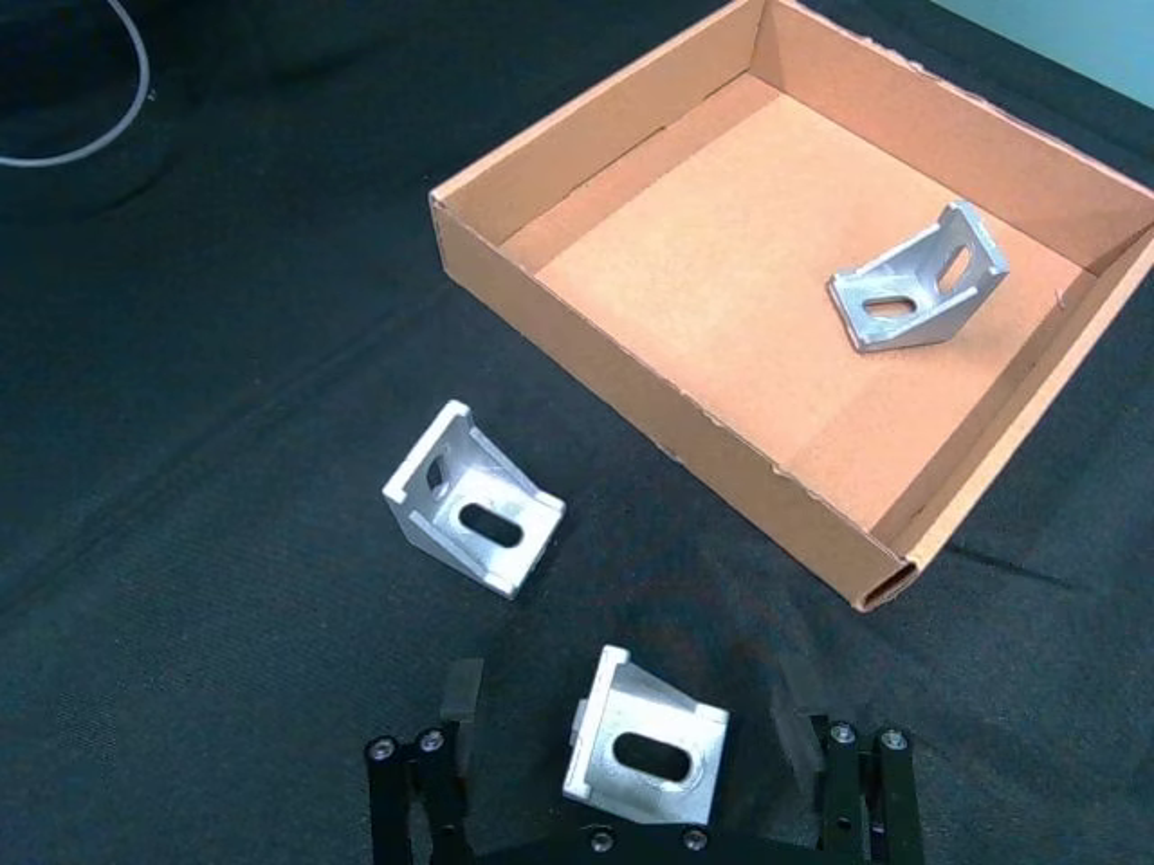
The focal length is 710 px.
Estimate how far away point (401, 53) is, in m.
0.355
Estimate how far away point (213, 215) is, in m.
0.296
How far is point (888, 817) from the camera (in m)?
0.120
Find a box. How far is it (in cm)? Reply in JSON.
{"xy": [662, 229], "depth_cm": 29.9}
